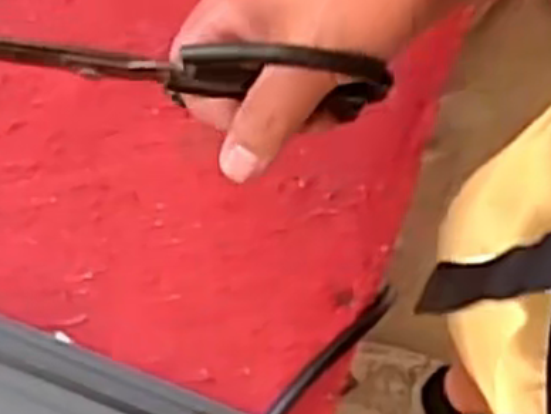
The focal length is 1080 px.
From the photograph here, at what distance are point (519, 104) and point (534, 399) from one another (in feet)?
3.10

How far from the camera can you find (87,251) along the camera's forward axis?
0.60 m

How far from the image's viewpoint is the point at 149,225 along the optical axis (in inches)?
23.73

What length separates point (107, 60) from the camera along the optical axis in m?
0.47

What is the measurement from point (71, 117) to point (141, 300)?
0.11m

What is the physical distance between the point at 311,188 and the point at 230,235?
0.172ft

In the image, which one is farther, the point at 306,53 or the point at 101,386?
the point at 101,386

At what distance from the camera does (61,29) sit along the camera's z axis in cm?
62.7

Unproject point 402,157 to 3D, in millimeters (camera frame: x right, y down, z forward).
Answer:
(70, -28, 609)

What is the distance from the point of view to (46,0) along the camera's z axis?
627 mm

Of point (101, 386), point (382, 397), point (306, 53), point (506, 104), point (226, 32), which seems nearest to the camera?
point (306, 53)

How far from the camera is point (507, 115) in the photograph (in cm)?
150.6

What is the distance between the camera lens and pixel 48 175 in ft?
1.98

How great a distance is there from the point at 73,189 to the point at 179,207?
0.06 metres

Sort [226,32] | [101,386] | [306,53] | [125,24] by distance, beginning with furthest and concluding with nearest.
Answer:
[125,24]
[101,386]
[226,32]
[306,53]

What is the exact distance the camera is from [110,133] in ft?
2.00

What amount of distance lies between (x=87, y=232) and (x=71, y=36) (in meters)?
0.12

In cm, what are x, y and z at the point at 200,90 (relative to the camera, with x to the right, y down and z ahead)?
(-3.4, -5.4, 49.6)

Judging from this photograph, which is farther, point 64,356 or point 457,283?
point 64,356

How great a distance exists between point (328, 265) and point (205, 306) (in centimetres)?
7.2

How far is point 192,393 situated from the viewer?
584mm

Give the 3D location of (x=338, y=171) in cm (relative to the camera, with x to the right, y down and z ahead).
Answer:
(3.5, -2.0, 61.1)

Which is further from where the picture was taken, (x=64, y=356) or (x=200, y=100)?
(x=64, y=356)
